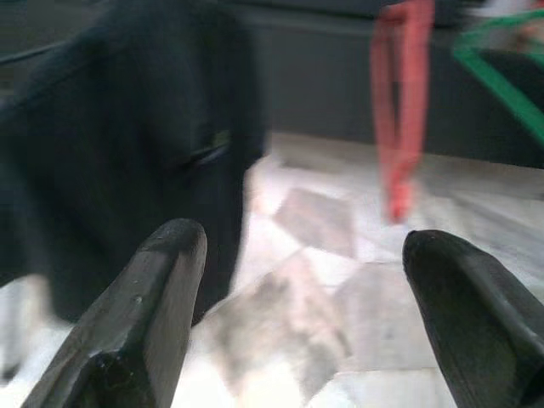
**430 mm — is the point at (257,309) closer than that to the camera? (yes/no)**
No

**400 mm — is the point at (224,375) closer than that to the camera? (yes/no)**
No

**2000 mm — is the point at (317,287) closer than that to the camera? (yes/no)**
Yes

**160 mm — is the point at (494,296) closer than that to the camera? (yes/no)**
Yes

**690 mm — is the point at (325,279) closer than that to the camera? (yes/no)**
No

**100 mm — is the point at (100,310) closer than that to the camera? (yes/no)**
Yes

